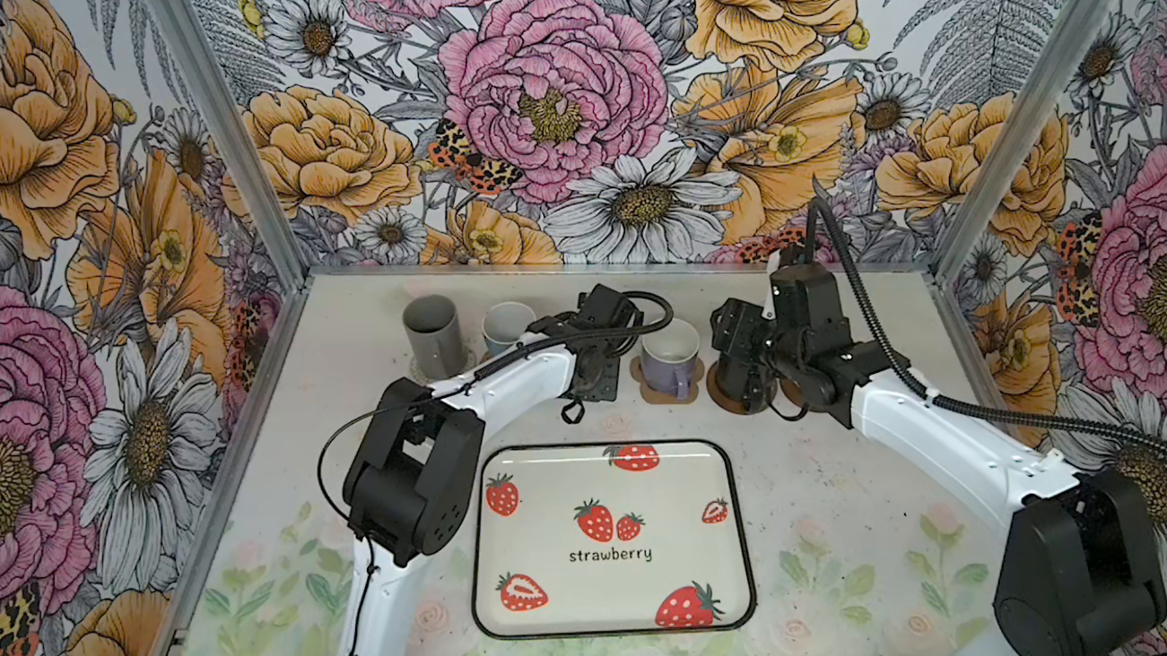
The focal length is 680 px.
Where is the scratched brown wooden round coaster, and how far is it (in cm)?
(713, 376), 107.5 cm
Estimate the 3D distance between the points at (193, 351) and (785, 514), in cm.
86.3
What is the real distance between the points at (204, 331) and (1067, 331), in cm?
124.5
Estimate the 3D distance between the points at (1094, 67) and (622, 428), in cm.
81.7
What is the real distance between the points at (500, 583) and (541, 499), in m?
0.126
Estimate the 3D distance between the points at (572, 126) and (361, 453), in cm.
67.0
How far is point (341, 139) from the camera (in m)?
1.083
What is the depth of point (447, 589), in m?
0.865
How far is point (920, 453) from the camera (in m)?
0.572
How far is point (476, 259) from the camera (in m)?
1.280
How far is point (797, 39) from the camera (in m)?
0.970
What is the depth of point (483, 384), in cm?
62.2
